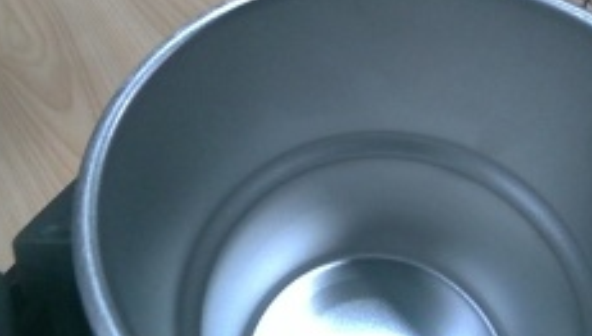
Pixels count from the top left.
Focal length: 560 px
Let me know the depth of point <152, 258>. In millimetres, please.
Roughly 77 millimetres from the viewpoint.

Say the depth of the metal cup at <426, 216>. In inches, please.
Approximately 4 inches.

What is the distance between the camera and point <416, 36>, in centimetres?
I'd say 8 centimetres.

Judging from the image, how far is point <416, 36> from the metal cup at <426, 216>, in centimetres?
roughly 4 centimetres

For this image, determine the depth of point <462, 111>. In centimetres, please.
Maybe 9 centimetres.

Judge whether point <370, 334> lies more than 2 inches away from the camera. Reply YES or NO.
YES

